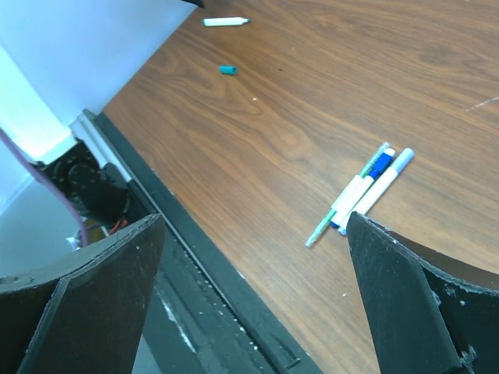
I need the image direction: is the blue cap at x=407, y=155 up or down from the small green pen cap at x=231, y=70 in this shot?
down

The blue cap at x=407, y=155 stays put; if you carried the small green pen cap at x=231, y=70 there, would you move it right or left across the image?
right

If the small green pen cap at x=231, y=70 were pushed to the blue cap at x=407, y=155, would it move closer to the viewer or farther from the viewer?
closer

